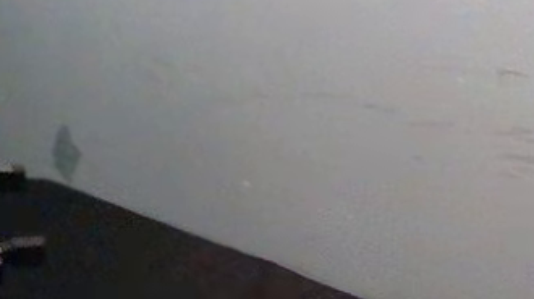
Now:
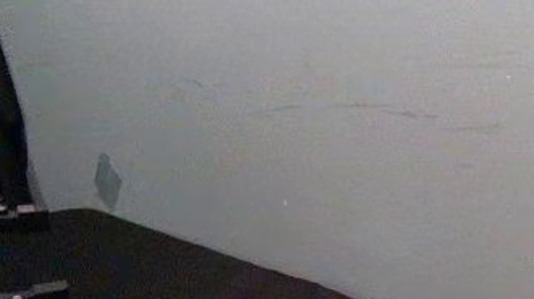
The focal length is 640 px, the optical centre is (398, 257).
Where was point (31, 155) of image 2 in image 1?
out of view
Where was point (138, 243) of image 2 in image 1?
[96, 215]
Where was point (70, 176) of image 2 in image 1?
[26, 145]
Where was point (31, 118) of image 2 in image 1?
out of view
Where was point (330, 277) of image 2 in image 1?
[286, 256]
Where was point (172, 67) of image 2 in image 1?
[143, 46]
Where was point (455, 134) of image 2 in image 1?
[411, 129]
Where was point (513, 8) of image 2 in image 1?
[470, 20]
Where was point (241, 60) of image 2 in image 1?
[213, 45]
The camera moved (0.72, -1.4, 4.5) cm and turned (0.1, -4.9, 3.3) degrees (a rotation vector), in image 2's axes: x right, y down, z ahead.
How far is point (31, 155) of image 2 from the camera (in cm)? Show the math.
Same point in image 1: out of view, so can't triangulate
Estimated depth: about 93.2 cm
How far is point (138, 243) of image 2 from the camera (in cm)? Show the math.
Same point in image 1: (96, 215)
Lens distortion: small
Corrected for the turn = (96, 215) rotated by (-0.1, 4.9, -3.3) degrees = (159, 233)
Parallax in x = 159 - 138 = 21 px
Pixels from centre = 159 - 398 = -239 px
Depth = (focal length * move right - pixels from centre * move ahead) / parallax = (640 * 0.72 - (-239) * 4.5) / 21 = (460.8 - (-1075.5)) / 21 = 1536.3 / 21 = 73.2 cm
